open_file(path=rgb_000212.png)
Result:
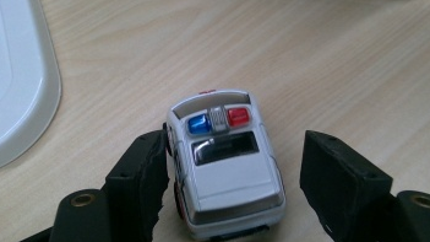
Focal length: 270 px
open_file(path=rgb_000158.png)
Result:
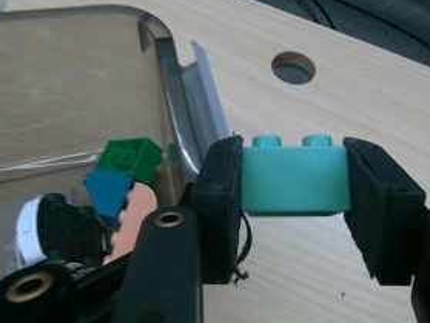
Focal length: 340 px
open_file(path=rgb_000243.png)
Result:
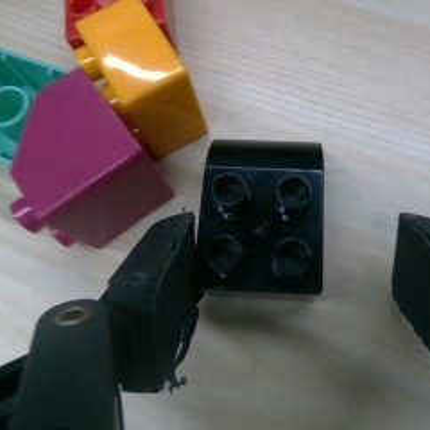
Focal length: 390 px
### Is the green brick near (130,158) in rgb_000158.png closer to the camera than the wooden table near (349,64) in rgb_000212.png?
No.

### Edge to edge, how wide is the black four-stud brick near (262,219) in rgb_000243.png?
0.029 m.

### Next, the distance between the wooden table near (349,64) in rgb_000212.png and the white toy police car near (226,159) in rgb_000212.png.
0.095 m.

